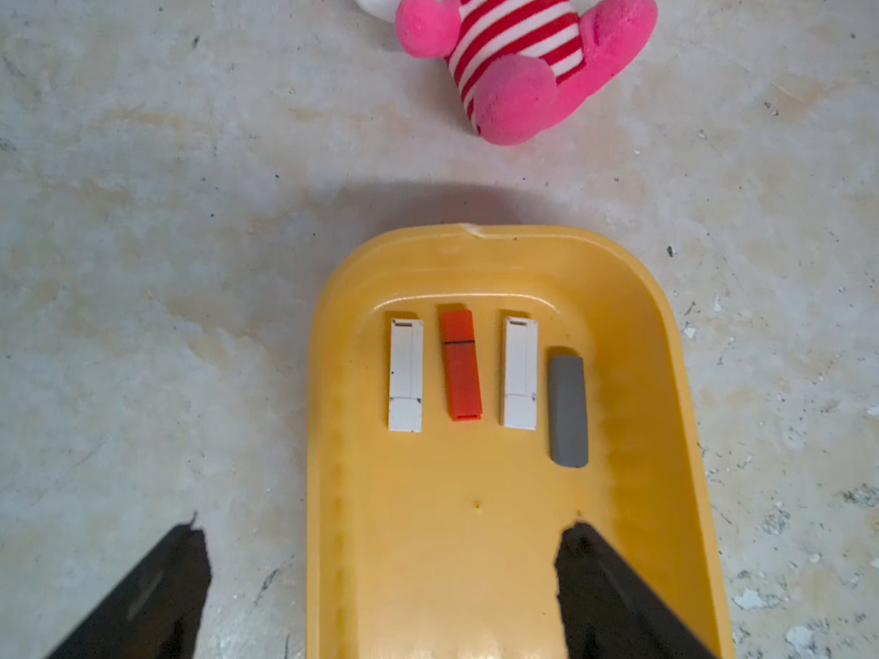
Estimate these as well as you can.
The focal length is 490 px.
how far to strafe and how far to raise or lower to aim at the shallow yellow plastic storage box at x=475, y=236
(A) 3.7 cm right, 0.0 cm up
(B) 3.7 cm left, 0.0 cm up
(A)

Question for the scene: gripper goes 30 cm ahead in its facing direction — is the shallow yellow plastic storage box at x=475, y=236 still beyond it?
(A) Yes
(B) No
(B)

